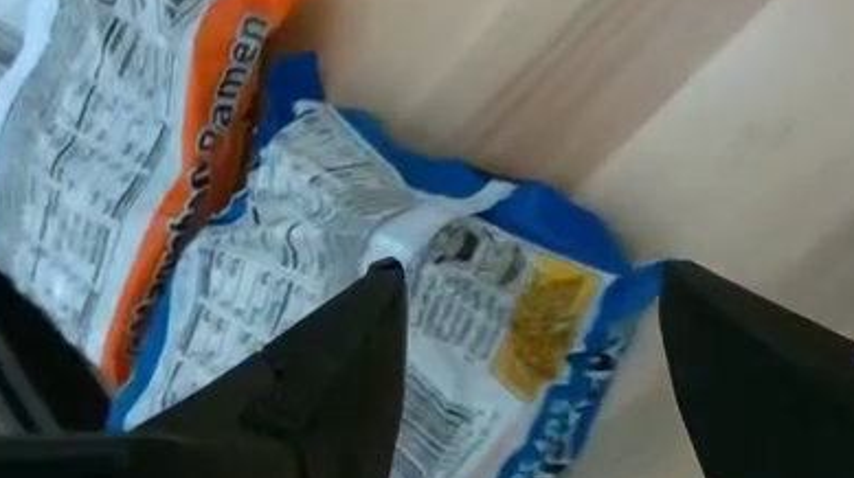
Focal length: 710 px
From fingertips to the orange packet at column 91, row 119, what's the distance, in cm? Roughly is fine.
My estimate: 12 cm.
